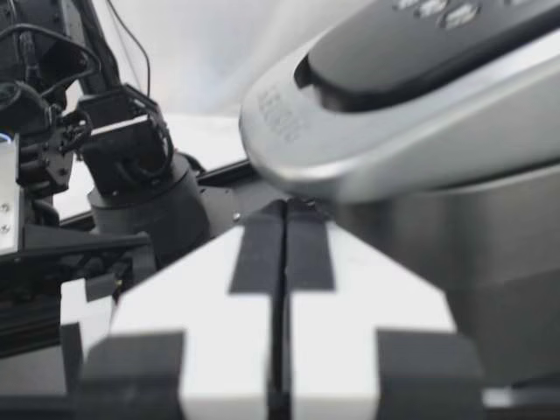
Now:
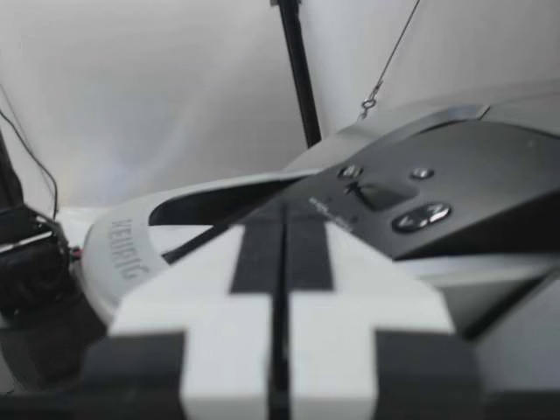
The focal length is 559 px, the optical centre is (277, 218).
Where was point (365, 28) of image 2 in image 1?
out of view
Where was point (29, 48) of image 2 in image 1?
out of view
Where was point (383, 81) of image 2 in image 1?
out of view
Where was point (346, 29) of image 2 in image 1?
out of view
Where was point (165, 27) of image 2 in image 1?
out of view
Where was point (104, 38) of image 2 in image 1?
out of view
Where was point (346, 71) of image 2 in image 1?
out of view
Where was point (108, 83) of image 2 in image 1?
out of view
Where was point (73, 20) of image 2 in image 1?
out of view
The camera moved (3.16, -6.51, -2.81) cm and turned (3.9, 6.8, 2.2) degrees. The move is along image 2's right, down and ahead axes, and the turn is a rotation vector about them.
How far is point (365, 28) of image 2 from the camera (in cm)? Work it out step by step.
Match in image 1: out of view, so can't triangulate
Depth by eye ≈ 62.5 cm
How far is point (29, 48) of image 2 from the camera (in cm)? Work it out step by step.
Match in image 1: out of view, so can't triangulate
Depth by eye ≈ 83.1 cm
